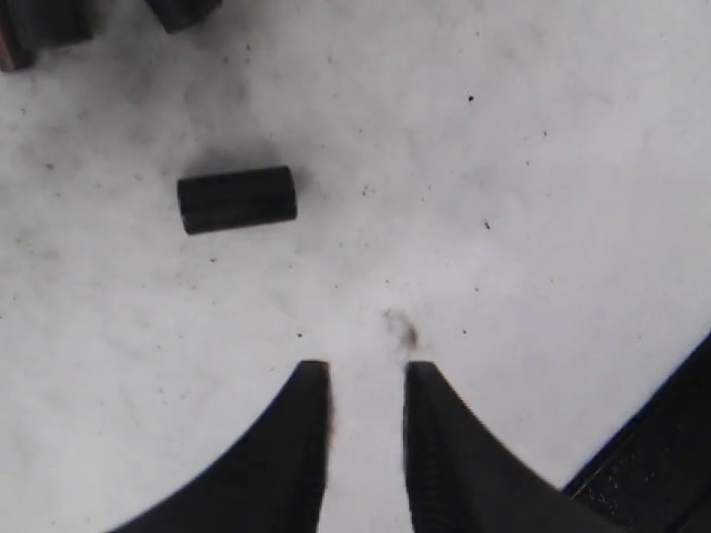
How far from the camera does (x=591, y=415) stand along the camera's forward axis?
243mm

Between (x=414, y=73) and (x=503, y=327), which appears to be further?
(x=503, y=327)

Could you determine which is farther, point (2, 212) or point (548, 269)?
point (548, 269)

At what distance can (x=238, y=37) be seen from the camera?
16.2 centimetres

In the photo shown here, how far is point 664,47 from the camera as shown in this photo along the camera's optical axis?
19.3 cm

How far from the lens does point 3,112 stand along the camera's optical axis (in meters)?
0.155

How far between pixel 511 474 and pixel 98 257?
0.475ft

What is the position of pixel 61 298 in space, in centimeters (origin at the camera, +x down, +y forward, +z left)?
(1.8, 17.5, 9.3)

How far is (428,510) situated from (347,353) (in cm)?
11.7

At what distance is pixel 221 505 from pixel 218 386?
5.46 inches

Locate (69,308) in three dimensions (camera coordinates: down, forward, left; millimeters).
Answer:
(21, 177, 92)

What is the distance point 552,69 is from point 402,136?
56mm

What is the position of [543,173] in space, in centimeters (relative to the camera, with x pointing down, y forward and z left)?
(-2.5, 19.9, -6.8)

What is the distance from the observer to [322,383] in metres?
0.102

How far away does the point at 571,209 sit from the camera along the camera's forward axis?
0.676ft

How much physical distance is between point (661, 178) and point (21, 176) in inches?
8.62

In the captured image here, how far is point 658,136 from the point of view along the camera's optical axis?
204 mm

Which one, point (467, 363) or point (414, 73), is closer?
point (414, 73)

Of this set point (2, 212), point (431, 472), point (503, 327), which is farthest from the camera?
point (503, 327)

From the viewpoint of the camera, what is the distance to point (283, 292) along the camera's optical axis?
0.191 m

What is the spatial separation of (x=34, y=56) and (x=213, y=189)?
5.9 centimetres

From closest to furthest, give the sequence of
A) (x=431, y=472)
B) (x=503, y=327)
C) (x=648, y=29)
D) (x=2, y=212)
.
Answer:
(x=431, y=472)
(x=2, y=212)
(x=648, y=29)
(x=503, y=327)

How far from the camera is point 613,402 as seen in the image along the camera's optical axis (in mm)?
243
